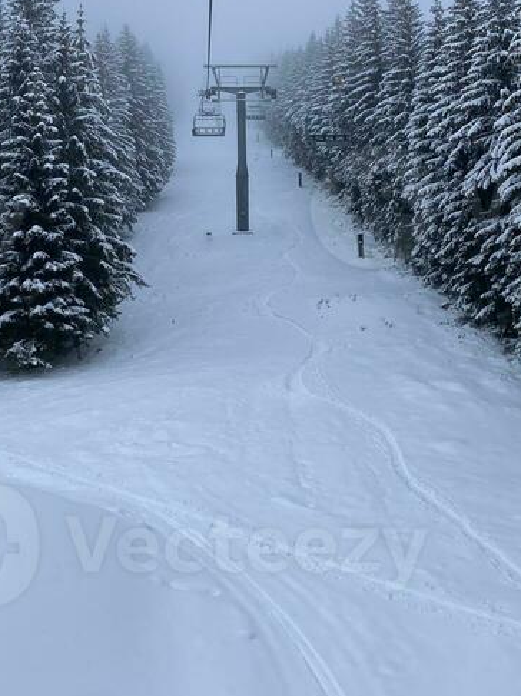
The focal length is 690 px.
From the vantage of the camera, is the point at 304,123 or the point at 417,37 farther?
the point at 304,123

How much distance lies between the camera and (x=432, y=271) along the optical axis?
28517 mm

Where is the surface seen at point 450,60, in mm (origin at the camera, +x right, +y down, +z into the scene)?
(7426, -11174, 25106)

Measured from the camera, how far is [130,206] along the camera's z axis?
43.6 m

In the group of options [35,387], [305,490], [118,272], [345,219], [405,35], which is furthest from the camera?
[345,219]

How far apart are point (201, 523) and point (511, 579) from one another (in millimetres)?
4142

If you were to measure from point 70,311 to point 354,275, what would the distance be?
14587 millimetres

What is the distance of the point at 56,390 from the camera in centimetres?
1925

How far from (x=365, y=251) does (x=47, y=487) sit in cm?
2934

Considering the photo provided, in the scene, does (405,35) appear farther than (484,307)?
Yes

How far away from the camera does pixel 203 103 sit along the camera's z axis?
4387 cm

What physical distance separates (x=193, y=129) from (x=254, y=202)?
39.9 feet

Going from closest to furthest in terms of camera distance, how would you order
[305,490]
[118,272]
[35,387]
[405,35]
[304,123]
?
[305,490] < [35,387] < [118,272] < [405,35] < [304,123]

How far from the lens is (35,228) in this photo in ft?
70.2

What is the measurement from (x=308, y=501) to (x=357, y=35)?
40562mm

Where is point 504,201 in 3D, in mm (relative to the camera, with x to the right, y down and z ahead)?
(7100, -4232, 19191)

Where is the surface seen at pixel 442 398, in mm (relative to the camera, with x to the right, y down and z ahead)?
(4301, 1150, 16354)

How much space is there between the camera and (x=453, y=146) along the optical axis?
23691mm

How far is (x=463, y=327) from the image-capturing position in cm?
2377

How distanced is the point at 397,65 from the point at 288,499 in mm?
30001

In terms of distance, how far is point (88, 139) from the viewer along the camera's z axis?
23738mm

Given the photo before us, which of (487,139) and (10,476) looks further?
(487,139)

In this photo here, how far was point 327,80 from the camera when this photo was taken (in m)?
54.7
